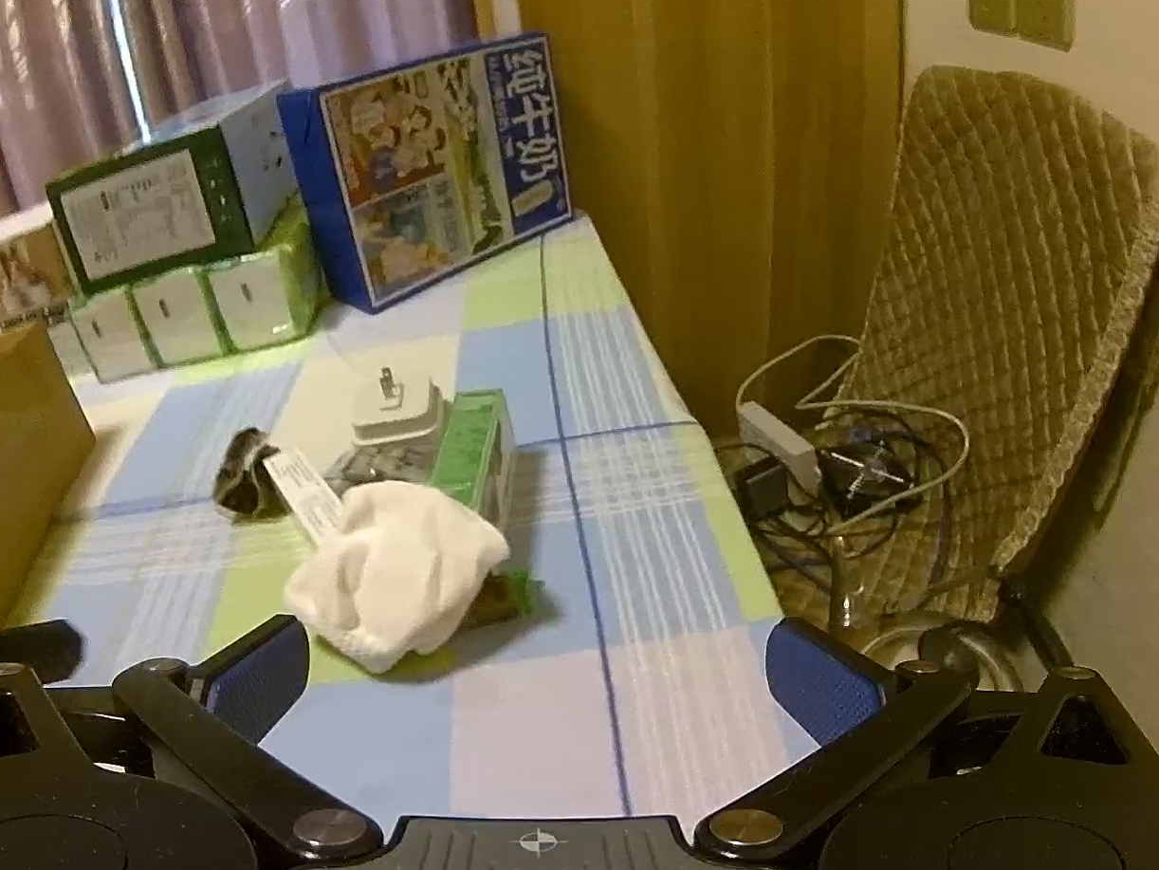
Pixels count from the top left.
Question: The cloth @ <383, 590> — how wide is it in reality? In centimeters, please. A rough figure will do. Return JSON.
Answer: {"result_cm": 7}

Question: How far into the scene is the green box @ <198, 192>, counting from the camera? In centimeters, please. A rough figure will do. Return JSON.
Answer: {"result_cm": 56}

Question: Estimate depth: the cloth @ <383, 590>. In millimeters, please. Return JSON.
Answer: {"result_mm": 328}

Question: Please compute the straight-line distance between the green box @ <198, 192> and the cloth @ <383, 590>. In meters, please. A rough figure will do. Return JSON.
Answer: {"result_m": 0.45}

